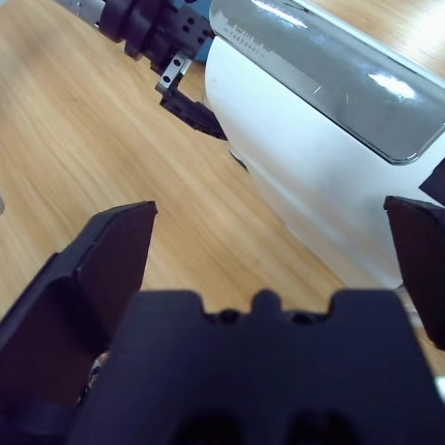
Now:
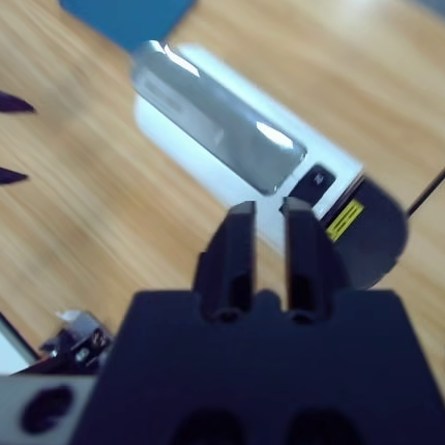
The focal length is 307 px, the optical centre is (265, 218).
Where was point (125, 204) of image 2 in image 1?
[161, 214]
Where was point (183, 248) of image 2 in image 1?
[222, 274]
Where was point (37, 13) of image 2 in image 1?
hidden
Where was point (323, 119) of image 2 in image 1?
hidden
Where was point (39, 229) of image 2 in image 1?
[59, 234]
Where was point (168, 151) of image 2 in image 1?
[240, 116]
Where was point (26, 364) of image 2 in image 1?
hidden
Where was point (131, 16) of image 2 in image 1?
hidden
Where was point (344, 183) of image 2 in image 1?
out of view
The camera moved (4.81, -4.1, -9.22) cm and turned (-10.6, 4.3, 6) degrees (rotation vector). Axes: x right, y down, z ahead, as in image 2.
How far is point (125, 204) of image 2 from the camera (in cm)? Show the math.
Match in image 1: (161, 214)
Lens distortion: small
Without the rotation = (161, 214) rotated by (10.6, -4.3, -6) degrees = (130, 168)
Shift in y = 168 - 204 = -36 px
Pixels from centre = 168 - 218 = -50 px
Depth = (focal length * move down - pixels from centre * move ahead) / shift = (307 * (-4.1) - (-50) * (-9.22)) / (-36) = (-1258.7 - 461) / (-36) = -1719.7 / (-36) = 47.8 cm
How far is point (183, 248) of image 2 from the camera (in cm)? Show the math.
Match in image 1: (222, 274)
Lens distortion: small
Without the rotation = (222, 274) rotated by (10.6, -4.3, -6) degrees = (202, 222)
Shift in y = 222 - 248 = -26 px
Pixels from centre = 222 - 218 = 4 px
Depth = (focal length * move down - pixels from centre * move ahead) / shift = (307 * (-4.1) - 4 * (-9.22)) / (-26) = (-1258.7 - (-36.88)) / (-26) = -1221.82 / (-26) = 47.0 cm
